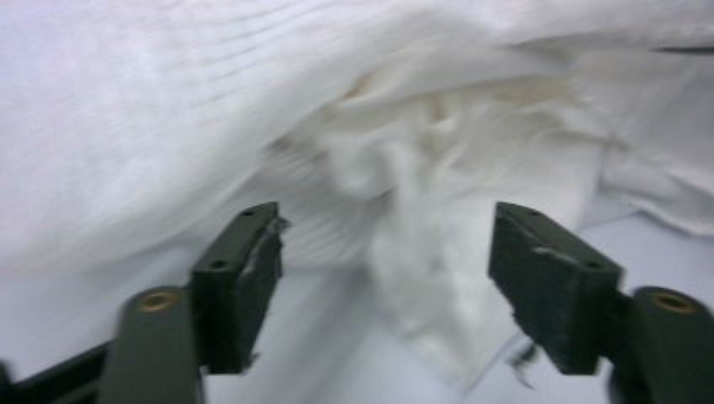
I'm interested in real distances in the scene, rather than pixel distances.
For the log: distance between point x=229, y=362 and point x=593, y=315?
2.7 inches or so.

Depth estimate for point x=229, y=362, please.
Approximately 2.8 inches.

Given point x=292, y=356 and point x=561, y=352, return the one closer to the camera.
Pretty sure it's point x=561, y=352.

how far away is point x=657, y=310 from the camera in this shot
2.4 inches from the camera.

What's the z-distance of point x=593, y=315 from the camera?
The camera is 2.6 inches from point x=593, y=315.

